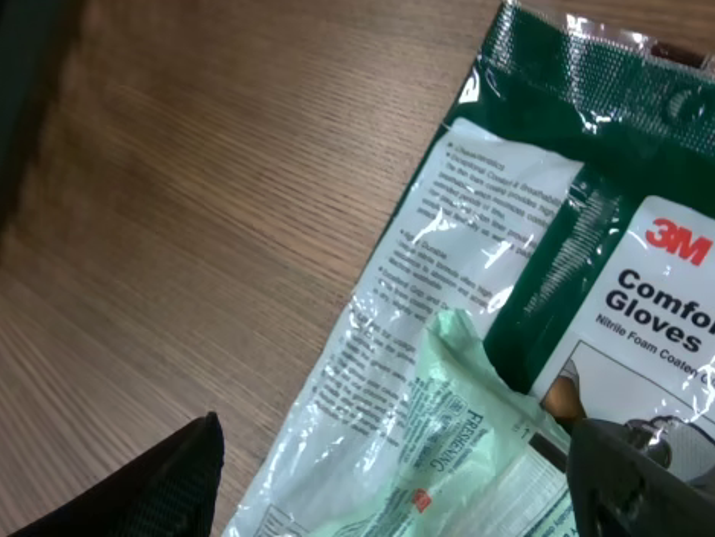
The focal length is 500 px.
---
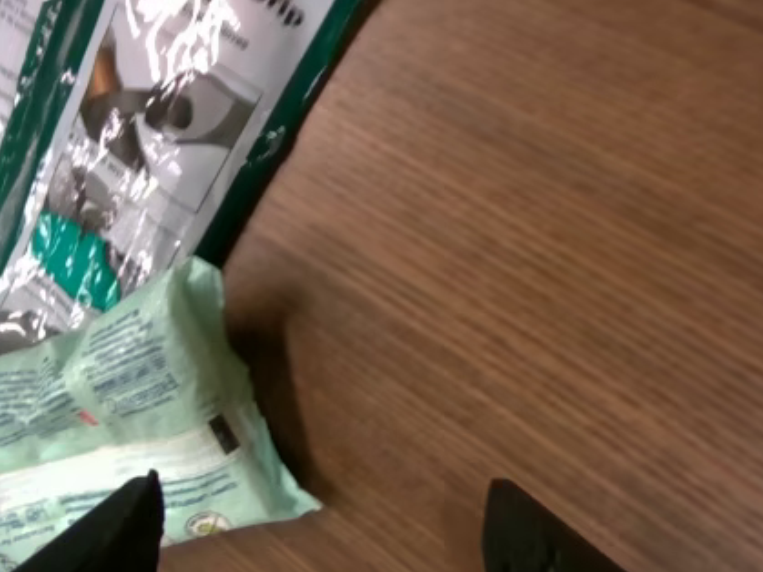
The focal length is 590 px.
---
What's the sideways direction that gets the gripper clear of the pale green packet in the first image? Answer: Left.
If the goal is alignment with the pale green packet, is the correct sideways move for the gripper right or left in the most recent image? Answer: Left.
